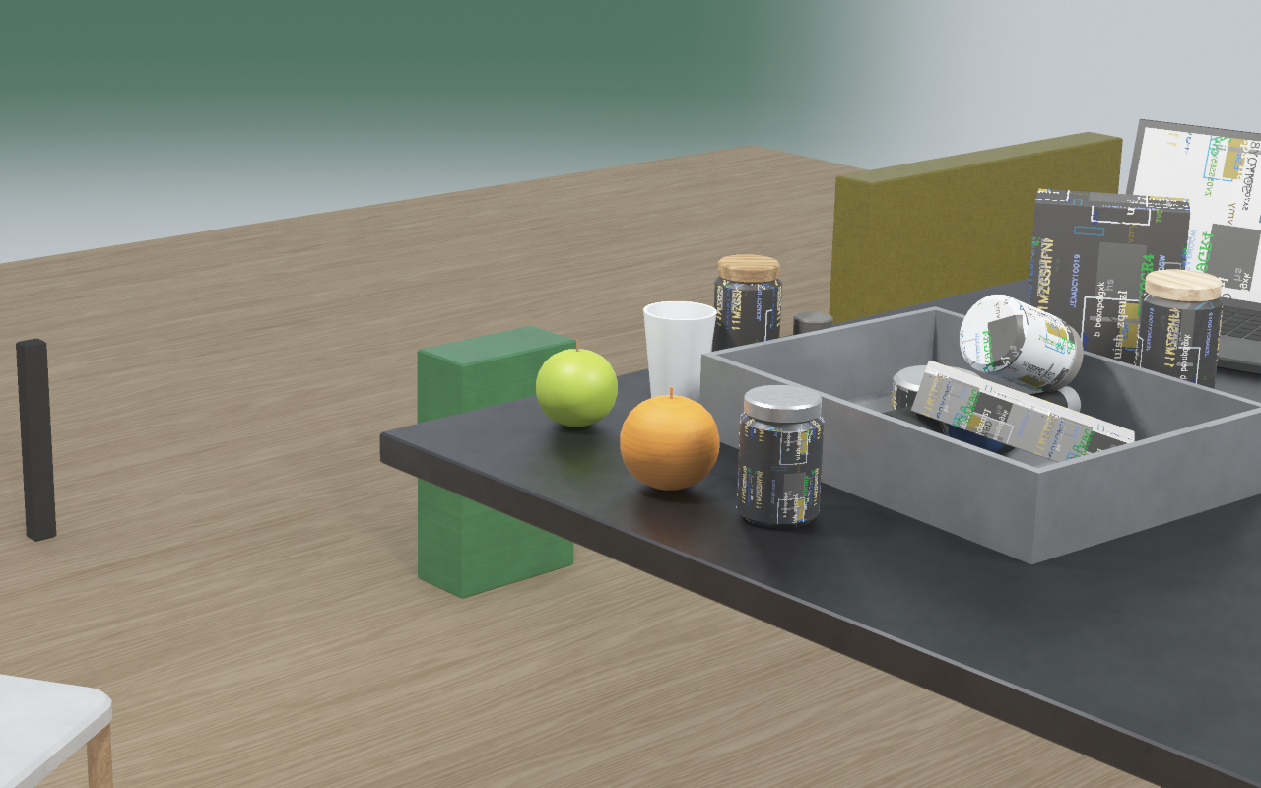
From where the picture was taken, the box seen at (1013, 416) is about 1.9 meters away.
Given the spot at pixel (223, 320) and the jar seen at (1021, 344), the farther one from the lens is the spot at pixel (223, 320).
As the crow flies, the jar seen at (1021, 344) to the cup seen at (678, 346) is 0.3 meters.
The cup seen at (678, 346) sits 2.1 meters from the camera.
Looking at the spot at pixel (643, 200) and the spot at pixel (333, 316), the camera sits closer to the spot at pixel (333, 316).
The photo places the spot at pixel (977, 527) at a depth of 1.8 meters.
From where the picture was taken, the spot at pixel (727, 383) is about 2.0 meters away.
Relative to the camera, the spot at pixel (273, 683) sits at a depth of 3.8 meters.
